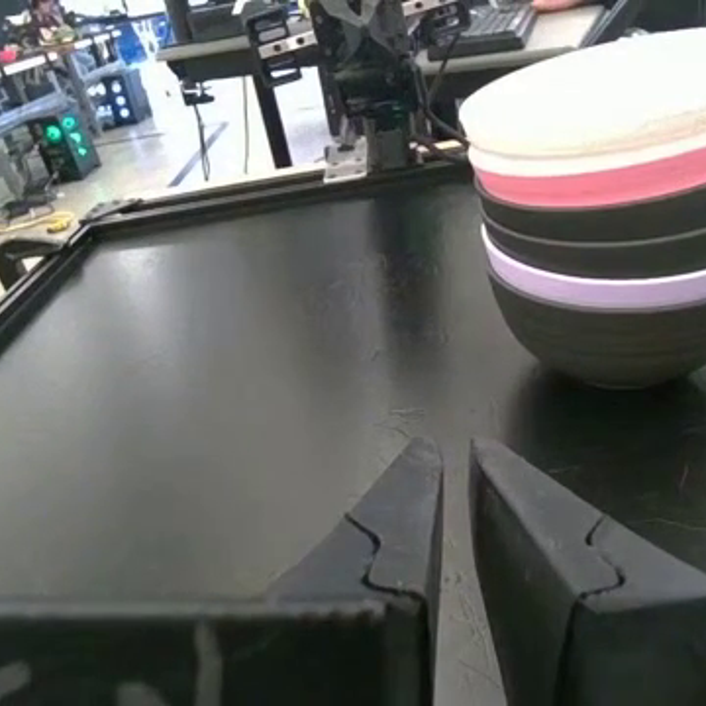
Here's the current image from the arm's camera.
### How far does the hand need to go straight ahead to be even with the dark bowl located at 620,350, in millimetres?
192 millimetres

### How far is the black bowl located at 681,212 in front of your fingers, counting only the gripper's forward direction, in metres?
0.171 metres

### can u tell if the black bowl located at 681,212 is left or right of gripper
right

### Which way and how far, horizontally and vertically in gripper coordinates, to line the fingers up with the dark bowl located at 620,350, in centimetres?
right: 9.7 centimetres, down: 4.5 centimetres

